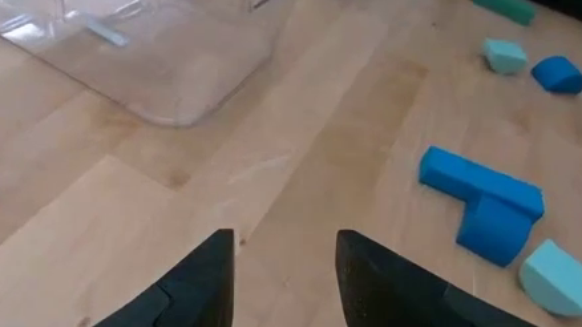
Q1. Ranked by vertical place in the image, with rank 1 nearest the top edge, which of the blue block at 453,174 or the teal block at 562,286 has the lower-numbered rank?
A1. the blue block

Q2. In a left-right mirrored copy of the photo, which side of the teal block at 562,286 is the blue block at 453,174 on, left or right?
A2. right

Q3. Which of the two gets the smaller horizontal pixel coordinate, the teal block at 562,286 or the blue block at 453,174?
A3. the blue block

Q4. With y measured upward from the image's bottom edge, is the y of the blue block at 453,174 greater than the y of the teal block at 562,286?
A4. yes

